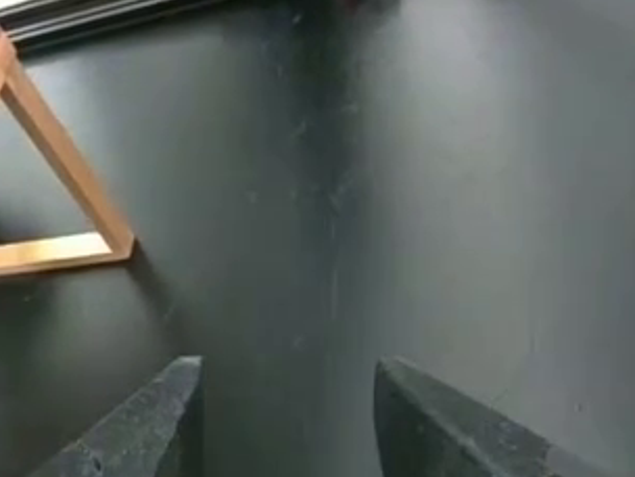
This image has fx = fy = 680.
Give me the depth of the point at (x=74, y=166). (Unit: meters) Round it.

0.38 meters

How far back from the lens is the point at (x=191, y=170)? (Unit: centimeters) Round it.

48 centimeters

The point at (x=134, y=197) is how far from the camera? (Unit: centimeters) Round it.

48 centimeters

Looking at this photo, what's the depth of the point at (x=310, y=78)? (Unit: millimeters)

517 millimeters

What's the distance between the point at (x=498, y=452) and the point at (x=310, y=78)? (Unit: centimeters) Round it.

47 centimeters

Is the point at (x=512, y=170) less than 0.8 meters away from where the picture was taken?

yes

